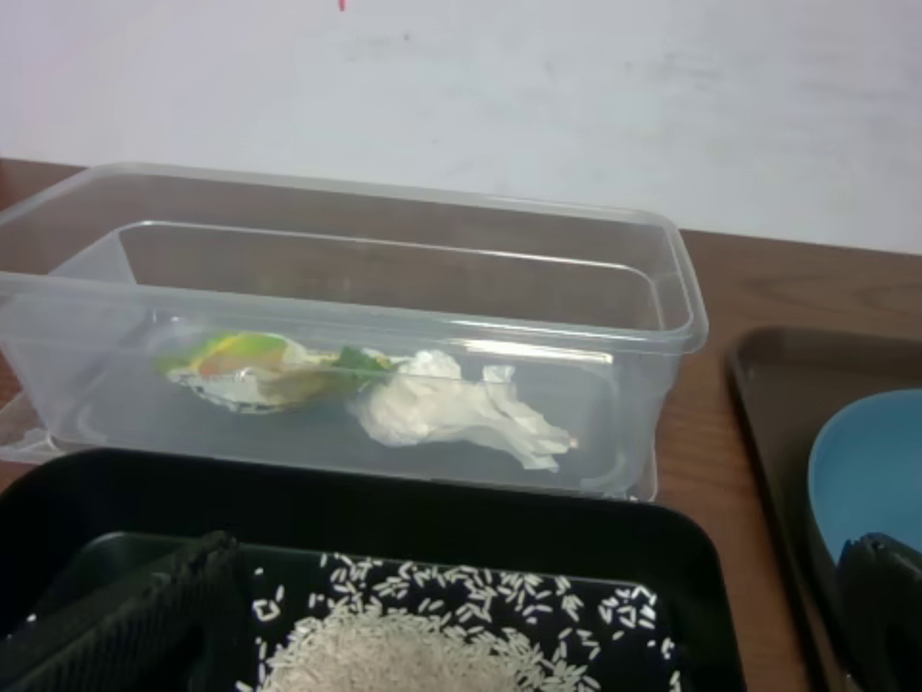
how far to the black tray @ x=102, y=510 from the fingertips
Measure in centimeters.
Distance is 24.3 cm.
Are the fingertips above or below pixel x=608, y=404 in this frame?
In the frame, the fingertips are below pixel x=608, y=404.
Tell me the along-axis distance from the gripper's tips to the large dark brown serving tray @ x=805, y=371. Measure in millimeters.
About 285 mm.
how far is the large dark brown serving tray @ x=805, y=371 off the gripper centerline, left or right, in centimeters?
Close to 16.9 cm to the right.
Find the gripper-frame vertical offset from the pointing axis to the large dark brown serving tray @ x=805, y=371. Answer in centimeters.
Go 12.0 cm down.
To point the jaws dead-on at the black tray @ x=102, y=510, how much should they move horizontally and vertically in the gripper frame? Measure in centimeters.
Shift 18.1 cm to the left and 10.0 cm down.
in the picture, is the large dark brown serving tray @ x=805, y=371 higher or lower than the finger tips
In the picture, the large dark brown serving tray @ x=805, y=371 appears higher than the finger tips.
